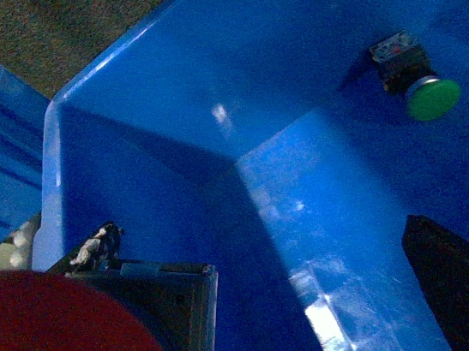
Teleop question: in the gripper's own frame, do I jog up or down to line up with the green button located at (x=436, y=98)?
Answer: Down.
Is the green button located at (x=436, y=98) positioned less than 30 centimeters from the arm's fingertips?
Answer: Yes.
